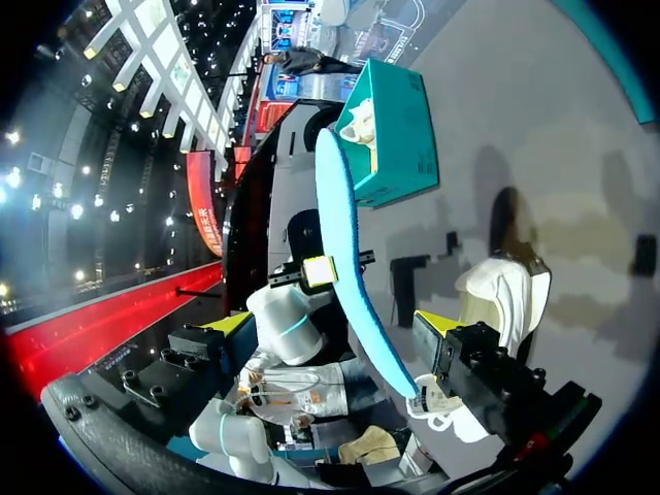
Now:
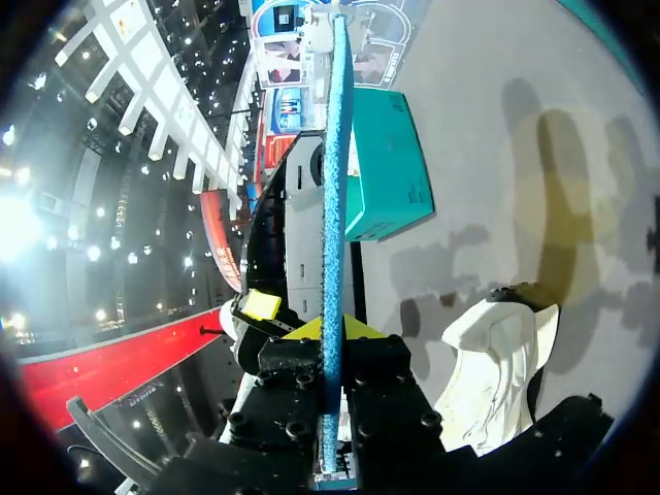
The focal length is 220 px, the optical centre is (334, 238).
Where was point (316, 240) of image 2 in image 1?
[304, 206]
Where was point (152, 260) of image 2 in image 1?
[133, 218]
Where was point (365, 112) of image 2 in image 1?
[385, 86]
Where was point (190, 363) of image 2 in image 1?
[163, 325]
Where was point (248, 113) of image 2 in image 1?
[244, 77]
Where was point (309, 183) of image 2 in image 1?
[301, 149]
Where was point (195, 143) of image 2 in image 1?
[188, 103]
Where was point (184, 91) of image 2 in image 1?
[183, 50]
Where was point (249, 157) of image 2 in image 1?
[240, 120]
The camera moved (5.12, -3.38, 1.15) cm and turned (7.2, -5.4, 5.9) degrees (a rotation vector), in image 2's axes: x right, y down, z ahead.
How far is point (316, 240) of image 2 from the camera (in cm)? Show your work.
Same point in image 1: (304, 206)
Lens distortion: small
With the camera's turn undone = (304, 206) rotated by (-7.2, 5.4, -5.9) degrees = (323, 236)
Parallax in x = 323 - 316 = 7 px, too small to triangulate
Estimated depth ≈ 267.3 cm
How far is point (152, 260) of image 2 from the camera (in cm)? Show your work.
Same point in image 1: (133, 218)
Lens distortion: too large to triangulate
Estimated depth ≈ 414.7 cm
